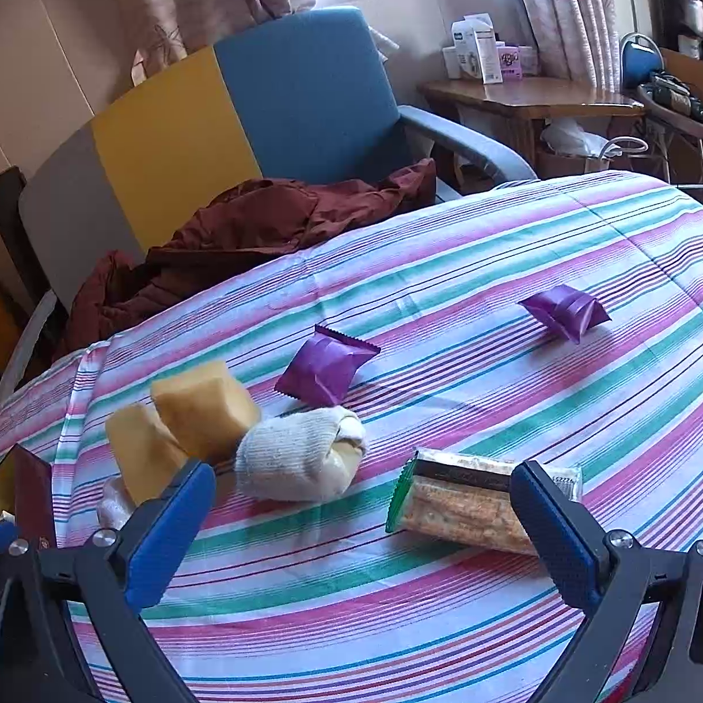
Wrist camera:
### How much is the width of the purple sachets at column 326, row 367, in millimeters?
Around 44 mm, I'd say.

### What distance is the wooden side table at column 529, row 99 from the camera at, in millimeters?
The wooden side table at column 529, row 99 sits about 602 mm away.

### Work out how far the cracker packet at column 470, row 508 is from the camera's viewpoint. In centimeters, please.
Its depth is about 16.7 cm.

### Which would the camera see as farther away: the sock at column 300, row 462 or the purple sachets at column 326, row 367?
Probably the purple sachets.

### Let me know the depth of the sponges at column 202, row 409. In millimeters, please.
The sponges at column 202, row 409 sits about 210 mm away.

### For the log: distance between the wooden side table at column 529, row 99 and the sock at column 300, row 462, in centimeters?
About 90.4 cm, straight-line.

